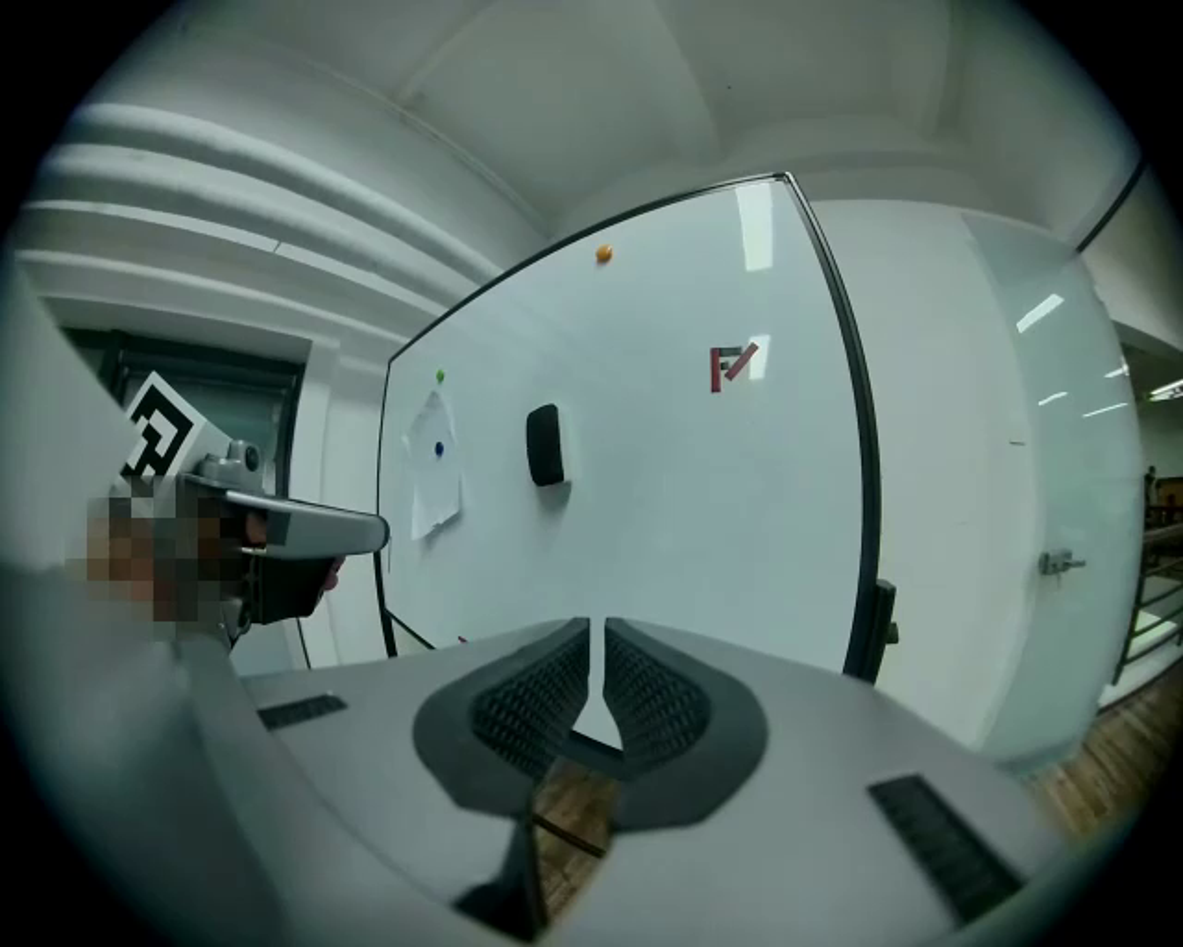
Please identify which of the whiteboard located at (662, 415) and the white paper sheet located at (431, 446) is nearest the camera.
whiteboard

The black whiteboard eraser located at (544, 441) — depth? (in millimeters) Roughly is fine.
387

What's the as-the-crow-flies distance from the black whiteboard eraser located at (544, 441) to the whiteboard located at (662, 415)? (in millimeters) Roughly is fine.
165

